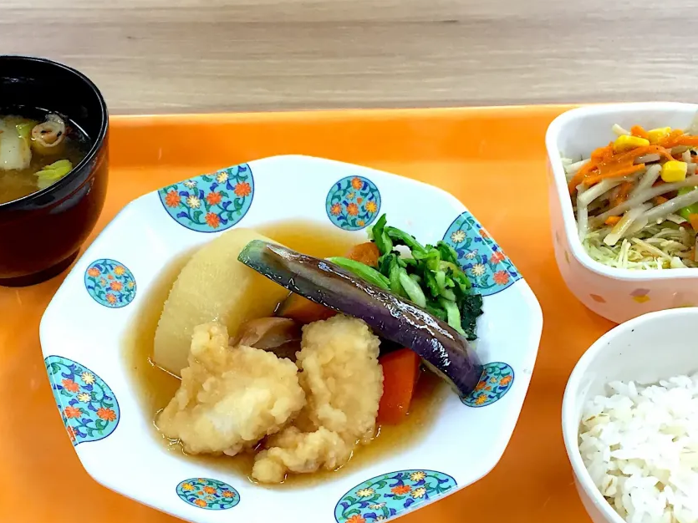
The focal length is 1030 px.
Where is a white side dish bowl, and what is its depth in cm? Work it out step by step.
Pixel: (211, 486)
Endpoints: (44, 348), (533, 361)
Span in the image = sqrt((533 - 44)^2 + (361 - 348)^2) = 489 px
Actual span: about 20.0 cm
Depth = focal length * actual span / span in the image = 1030 * 20.0 / 489 = 42.1 cm
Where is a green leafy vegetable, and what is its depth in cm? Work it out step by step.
Pixel: (422, 276)
Endpoints: (370, 236), (479, 315)
Span in the image = sqrt((479 - 370)^2 + (315 - 236)^2) = 135 px
Actual span: about 5.8 cm
Depth = focal length * actual span / span in the image = 1030 * 5.8 / 135 = 44.3 cm
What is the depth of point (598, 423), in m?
0.404
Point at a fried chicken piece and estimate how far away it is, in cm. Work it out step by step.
Pixel: (328, 400)
Endpoints: (282, 480), (364, 323)
Span in the image = sqrt((364 - 282)^2 + (480 - 323)^2) = 177 px
Actual span: about 7.3 cm
Depth = focal length * actual span / span in the image = 1030 * 7.3 / 177 = 42.5 cm
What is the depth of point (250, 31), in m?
0.613
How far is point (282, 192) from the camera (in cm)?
48.2
